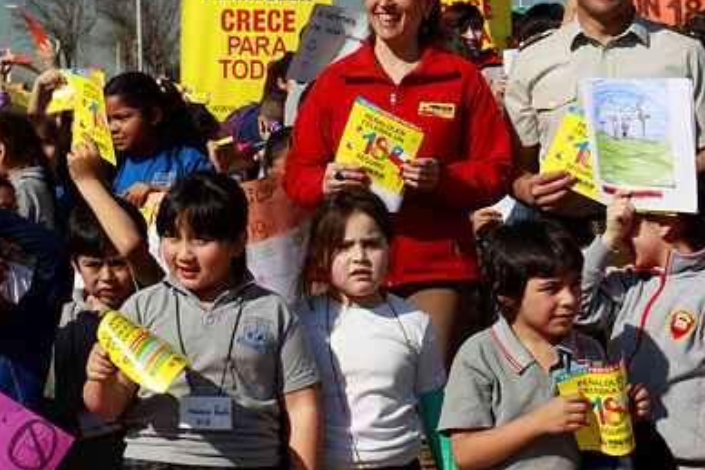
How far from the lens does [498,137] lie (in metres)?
4.54

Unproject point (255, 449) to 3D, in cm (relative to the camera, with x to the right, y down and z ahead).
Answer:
(-29, 64, 384)

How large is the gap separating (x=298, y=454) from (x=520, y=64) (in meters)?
1.81

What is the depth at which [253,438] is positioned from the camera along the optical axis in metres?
3.83

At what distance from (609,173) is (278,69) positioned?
456 centimetres

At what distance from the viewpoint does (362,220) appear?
13.2ft

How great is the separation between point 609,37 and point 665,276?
0.96 m

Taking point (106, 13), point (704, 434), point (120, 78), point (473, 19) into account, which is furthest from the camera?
point (106, 13)

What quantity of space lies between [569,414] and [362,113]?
1275mm

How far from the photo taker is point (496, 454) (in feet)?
12.2

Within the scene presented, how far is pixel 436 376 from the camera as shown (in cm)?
407

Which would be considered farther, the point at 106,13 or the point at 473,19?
the point at 106,13

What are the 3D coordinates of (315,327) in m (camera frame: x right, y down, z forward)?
(-0.12, 0.30, 4.06)

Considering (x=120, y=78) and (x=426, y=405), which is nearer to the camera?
(x=426, y=405)

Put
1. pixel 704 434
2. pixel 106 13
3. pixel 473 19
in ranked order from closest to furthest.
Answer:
pixel 704 434 → pixel 473 19 → pixel 106 13

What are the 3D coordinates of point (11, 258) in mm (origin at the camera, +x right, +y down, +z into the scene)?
(-1199, 82, 4488)

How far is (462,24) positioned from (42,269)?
4201 millimetres

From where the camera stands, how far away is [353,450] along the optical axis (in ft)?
12.9

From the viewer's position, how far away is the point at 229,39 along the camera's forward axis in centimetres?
882

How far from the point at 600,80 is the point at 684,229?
0.57 metres

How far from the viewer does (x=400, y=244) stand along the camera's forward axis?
4.41 m

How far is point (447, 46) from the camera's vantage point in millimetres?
5573

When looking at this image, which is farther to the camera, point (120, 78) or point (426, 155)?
point (120, 78)
